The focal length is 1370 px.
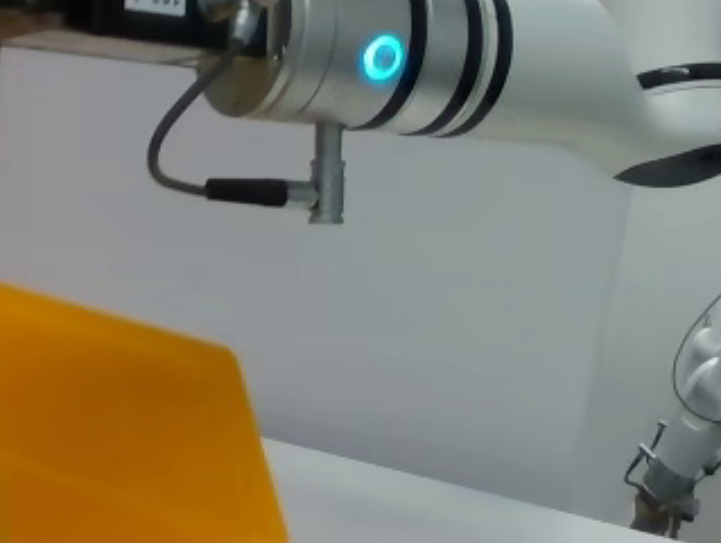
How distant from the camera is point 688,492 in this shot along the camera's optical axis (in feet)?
6.369

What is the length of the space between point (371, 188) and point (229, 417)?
367 millimetres

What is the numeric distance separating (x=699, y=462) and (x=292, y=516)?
1.334m

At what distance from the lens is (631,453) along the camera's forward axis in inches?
100.99

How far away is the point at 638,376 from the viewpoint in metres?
2.547

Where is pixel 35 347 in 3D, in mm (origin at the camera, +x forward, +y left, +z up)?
(508, 120, -28)

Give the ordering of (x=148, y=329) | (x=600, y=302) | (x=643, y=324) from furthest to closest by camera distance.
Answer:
(x=643, y=324), (x=600, y=302), (x=148, y=329)

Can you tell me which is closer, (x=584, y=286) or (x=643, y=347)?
(x=584, y=286)

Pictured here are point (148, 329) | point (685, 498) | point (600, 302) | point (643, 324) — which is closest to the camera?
point (148, 329)

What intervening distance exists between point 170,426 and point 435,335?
0.365 m

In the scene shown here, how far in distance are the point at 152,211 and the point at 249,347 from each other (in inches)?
4.05

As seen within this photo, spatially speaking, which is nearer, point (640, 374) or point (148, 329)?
point (148, 329)

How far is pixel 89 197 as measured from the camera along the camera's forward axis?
849 mm

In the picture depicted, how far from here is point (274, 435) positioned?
85.4 centimetres

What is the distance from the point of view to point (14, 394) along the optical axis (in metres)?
0.512

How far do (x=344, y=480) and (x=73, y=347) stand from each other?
292mm

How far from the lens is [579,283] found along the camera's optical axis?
2.687ft

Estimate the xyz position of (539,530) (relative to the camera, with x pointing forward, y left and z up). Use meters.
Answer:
(0.740, -0.095, -0.138)

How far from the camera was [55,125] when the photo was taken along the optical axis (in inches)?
33.30

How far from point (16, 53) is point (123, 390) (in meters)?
0.409

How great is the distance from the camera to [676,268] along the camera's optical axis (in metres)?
2.514

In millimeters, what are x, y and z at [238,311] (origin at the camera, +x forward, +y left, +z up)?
(847, 75, -24)

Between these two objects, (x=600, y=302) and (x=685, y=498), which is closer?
(x=600, y=302)
